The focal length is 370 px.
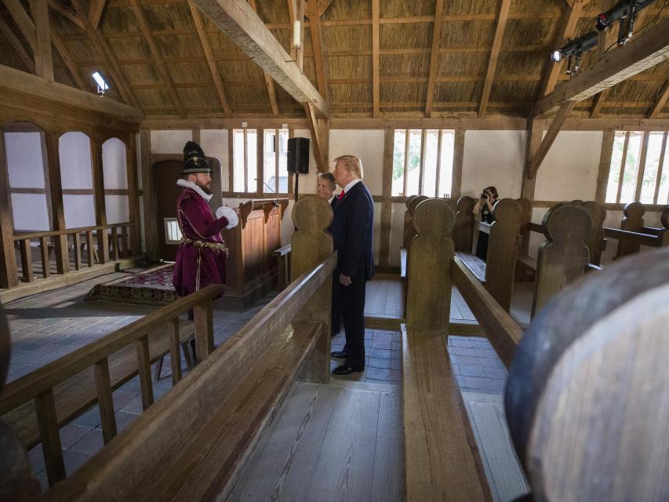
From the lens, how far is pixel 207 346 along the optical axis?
2252mm

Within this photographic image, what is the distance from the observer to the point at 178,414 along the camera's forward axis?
0.60 metres

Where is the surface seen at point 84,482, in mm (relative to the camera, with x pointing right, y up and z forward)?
(-286, -265, 427)

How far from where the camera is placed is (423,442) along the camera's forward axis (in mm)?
1382

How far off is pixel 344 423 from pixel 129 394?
5.39ft

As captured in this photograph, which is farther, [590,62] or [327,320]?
[590,62]

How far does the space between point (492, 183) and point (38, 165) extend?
980 centimetres

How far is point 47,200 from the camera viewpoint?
28.1ft

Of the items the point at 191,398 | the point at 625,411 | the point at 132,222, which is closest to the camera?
the point at 625,411

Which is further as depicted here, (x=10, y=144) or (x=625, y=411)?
(x=10, y=144)

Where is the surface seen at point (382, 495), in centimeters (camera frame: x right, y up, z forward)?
(21, -106, 162)

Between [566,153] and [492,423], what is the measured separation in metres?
5.86

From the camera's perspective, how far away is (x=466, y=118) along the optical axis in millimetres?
6460

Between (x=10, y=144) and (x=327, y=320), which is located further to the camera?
(x=10, y=144)

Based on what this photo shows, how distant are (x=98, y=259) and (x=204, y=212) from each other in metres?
4.83

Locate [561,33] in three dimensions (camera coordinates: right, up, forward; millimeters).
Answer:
(3090, 2958, 5024)

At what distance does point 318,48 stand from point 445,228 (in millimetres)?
4652

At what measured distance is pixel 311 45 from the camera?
577 cm

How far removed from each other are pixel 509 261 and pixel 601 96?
15.8 feet

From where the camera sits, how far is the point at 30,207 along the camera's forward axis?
8.70 metres

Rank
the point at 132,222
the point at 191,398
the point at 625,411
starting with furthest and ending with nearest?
the point at 132,222, the point at 191,398, the point at 625,411

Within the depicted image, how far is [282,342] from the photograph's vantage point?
6.81ft

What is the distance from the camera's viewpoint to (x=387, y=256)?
6880 millimetres
